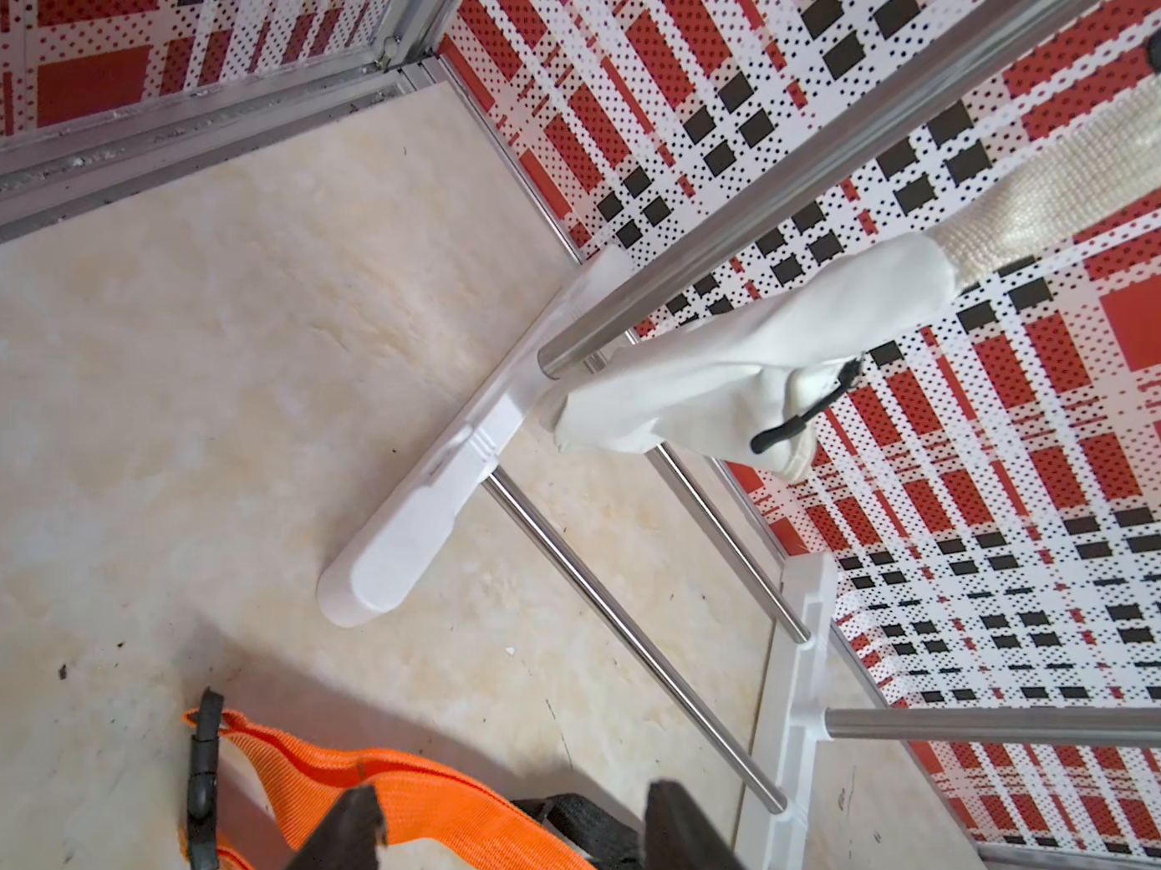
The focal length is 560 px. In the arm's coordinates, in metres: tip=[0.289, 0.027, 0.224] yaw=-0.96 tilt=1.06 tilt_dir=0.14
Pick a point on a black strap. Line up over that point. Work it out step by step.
Black strap: pixel (576, 816)
Where the gripper would land: (224, 784)
Gap right in the picture: about 0.201 m
Gap up in the picture: about -0.020 m
Picture right, in the arm's axes = (cos(yaw), sin(yaw)) = (cos(-0.96), sin(-0.96)) = (0.574, -0.819)
Picture up, in the arm's axes = (-sin(yaw), cos(yaw)) = (0.819, 0.574)
Move = gap right * picture right + gap up * picture up = 0.201 * (0.574, -0.819) + (-0.020) * (0.819, 0.574) = (0.099, -0.176) m
New position = tip + move = (0.289, 0.027) + (0.099, -0.176) = (0.388, -0.149) m
Length of the move = sqrt(0.099^2 + (-0.176)^2) = 0.202 m
Already lined up (within 0.02 m)? 0.202 >= 0.02, so no
